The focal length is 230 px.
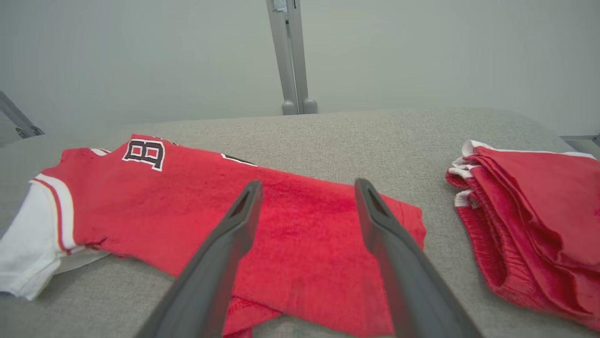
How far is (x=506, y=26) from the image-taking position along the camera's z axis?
0.45 m

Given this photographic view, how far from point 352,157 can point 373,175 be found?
0.04 meters

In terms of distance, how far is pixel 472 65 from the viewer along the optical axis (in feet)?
1.66

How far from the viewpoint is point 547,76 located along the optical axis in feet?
1.63

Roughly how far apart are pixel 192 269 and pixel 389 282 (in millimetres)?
59

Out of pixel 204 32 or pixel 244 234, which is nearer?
pixel 244 234

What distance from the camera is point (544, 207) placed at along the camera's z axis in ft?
0.51

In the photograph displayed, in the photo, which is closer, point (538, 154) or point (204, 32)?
point (538, 154)

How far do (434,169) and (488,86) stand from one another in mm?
451

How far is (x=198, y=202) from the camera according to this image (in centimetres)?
20.1

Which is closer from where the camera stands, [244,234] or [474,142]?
[244,234]

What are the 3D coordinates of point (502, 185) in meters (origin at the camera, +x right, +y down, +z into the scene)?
(0.167, 0.014, 0.184)

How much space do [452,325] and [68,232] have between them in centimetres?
27.1

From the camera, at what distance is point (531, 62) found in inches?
18.94

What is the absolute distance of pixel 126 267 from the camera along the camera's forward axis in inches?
8.05

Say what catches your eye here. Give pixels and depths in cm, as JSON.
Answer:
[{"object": "garment", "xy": [197, 207], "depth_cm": 20.1}, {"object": "grey post", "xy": [296, 55], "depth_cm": 55.5}]

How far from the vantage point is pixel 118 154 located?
230 mm

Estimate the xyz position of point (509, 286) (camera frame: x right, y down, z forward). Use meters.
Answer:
(0.135, 0.076, 0.142)
